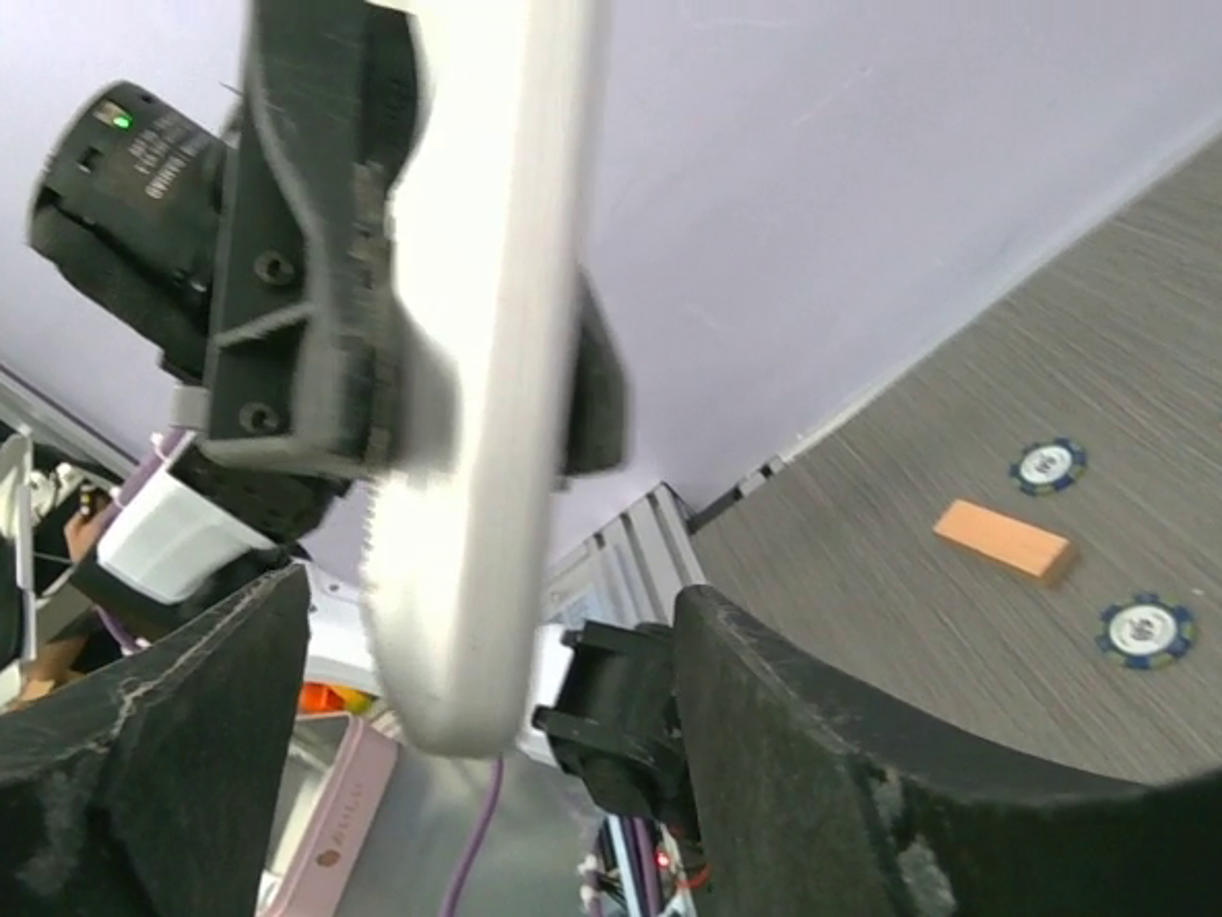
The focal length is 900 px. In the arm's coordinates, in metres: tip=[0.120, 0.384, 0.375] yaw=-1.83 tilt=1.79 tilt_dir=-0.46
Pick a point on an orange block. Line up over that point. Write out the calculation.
Orange block: pixel (993, 535)
Going straight down, the gripper lands: below the picture
Offset right in the picture ≈ 0.075 m
Offset up in the picture ≈ 0.291 m
Picture right, in the arm's axes = (cos(yaw), sin(yaw)) = (cos(-1.83), sin(-1.83)) = (-0.256, -0.967)
Picture up, in the arm's axes = (-sin(yaw), cos(yaw)) = (0.967, -0.256)
Move = offset right × picture right + offset up × picture up = 0.075 × (-0.256, -0.967) + 0.291 × (0.967, -0.256) = (0.262, -0.147) m
New position = tip + move = (0.120, 0.384) + (0.262, -0.147) = (0.382, 0.237) m
Distance to move = √(0.262² + (-0.147)²) = 0.300 m
Lined up already (within 0.02 m)? 0.300 ≥ 0.02, so no
